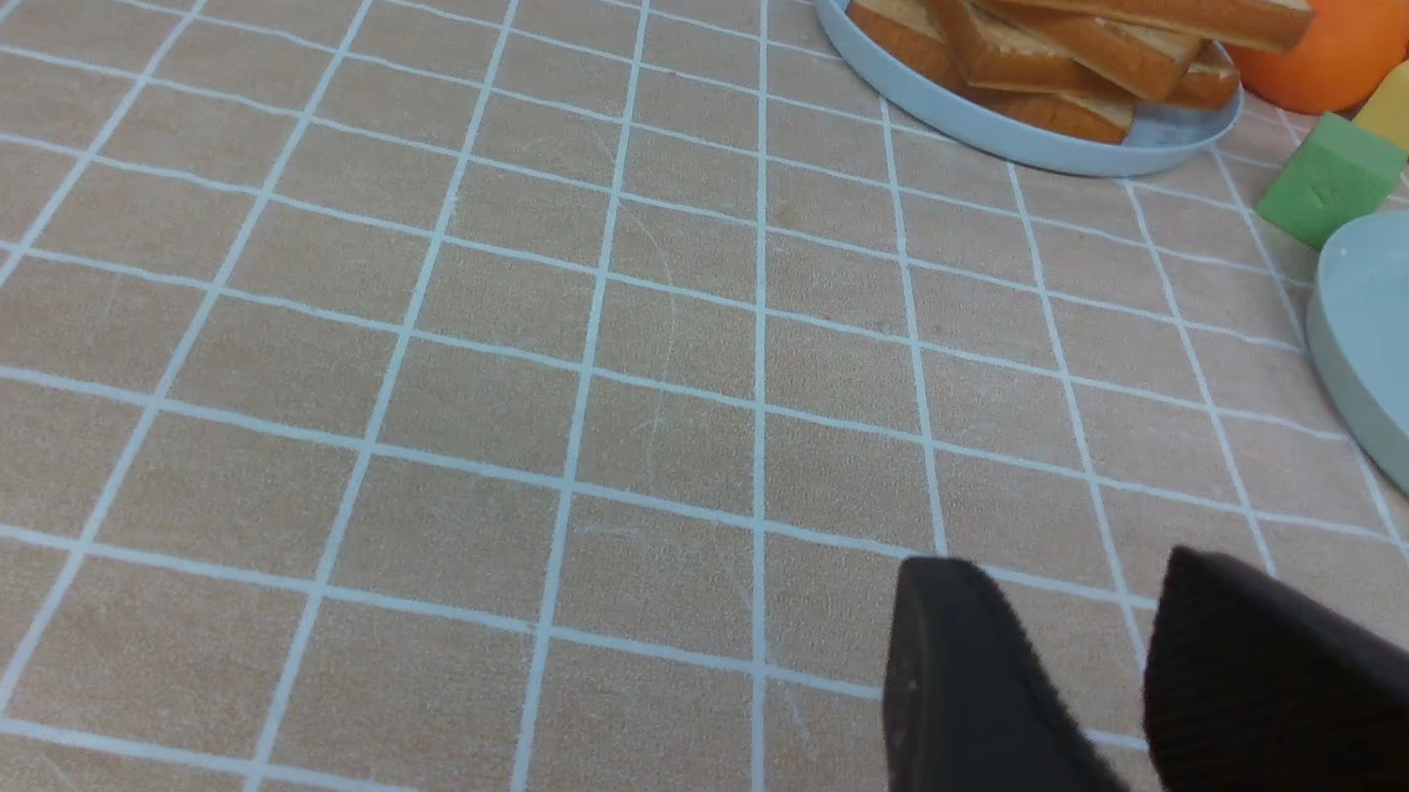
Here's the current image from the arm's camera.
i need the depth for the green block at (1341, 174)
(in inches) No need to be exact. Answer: The camera is 17in from the green block at (1341, 174).
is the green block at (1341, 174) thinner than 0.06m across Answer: yes
